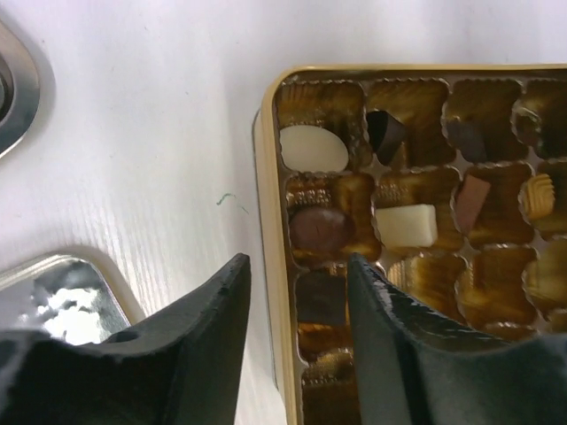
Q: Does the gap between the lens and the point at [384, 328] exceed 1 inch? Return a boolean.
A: true
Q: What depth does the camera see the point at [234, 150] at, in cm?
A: 21.6 centimeters
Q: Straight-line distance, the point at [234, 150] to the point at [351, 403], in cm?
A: 14.6 centimeters
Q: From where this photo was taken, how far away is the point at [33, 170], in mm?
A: 199 millimeters
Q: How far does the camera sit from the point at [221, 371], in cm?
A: 8.9 centimeters
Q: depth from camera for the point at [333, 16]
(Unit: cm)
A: 22.3 centimeters
